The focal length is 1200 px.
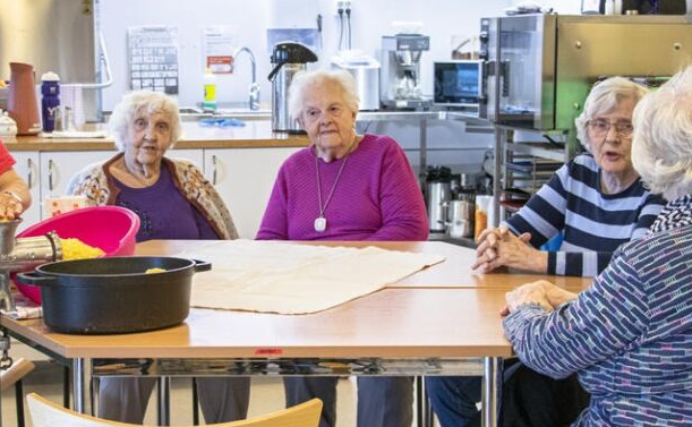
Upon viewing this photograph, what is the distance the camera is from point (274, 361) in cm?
211

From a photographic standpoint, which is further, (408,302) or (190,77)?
(190,77)

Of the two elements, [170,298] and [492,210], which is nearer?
[170,298]

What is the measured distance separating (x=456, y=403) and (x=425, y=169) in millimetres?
4684

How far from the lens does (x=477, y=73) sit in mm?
6926

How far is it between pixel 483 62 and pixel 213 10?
2143 millimetres

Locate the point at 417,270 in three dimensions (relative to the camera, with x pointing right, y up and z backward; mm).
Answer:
(170, -135, -2875)

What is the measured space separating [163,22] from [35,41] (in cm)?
86

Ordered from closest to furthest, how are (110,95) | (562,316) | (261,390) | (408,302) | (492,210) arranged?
1. (562,316)
2. (408,302)
3. (261,390)
4. (492,210)
5. (110,95)

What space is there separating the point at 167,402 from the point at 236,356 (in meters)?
1.32

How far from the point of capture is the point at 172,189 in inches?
138

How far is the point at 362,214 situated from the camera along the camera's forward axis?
3454 mm

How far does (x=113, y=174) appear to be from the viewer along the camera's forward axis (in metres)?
3.48

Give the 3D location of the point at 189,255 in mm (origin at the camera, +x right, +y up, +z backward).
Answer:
(-397, -106, -3041)

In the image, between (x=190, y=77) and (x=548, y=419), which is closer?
(x=548, y=419)

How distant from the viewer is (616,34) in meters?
5.44

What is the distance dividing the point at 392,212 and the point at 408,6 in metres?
4.58

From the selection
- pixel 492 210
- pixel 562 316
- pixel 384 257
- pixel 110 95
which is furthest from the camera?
pixel 110 95

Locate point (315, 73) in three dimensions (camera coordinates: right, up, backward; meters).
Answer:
(-0.09, 0.42, -3.57)

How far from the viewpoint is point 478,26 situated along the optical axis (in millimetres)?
7920

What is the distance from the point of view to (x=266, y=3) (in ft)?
25.0

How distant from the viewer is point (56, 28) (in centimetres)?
707

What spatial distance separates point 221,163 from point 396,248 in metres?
1.51
